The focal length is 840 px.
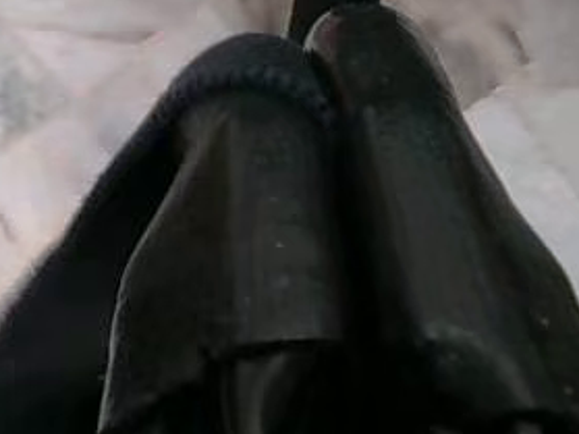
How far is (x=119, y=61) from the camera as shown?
37.91 inches

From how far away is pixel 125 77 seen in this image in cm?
95.2

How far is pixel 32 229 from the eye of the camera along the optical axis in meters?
0.857

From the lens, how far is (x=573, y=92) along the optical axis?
3.235 feet

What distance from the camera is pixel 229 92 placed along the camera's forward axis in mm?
74

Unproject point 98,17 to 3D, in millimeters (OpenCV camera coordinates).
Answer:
(-232, -243, 991)

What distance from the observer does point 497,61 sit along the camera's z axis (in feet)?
3.281

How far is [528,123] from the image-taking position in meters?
0.962

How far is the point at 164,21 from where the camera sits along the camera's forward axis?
3.262 ft

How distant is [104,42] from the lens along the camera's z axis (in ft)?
3.198
